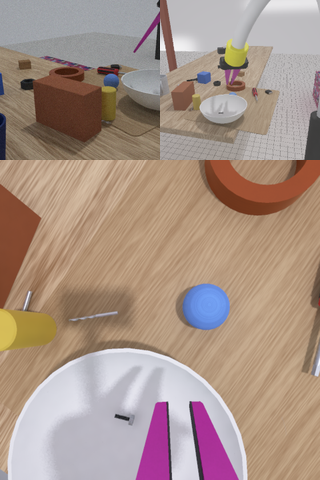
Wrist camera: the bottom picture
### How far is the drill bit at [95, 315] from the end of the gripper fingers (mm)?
About 146 mm

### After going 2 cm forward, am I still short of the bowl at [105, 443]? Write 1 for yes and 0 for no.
1

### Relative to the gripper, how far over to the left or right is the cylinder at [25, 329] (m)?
Left by 0.120 m

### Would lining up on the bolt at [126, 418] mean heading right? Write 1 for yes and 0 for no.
0

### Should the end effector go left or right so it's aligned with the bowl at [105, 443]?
Left

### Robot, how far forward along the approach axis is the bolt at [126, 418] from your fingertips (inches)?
About 2.5 in

